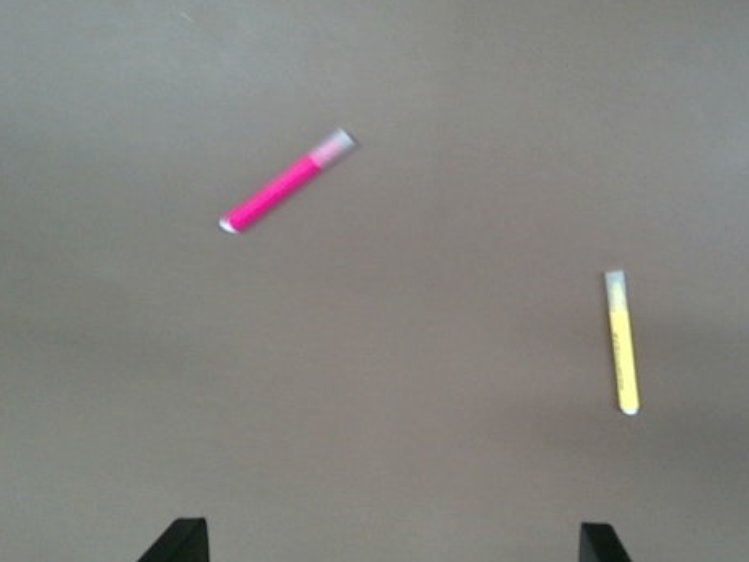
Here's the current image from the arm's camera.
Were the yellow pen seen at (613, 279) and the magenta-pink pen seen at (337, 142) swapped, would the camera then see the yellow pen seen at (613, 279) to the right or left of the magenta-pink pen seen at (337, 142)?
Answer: Left
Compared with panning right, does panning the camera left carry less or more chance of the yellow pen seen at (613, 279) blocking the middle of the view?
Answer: Less
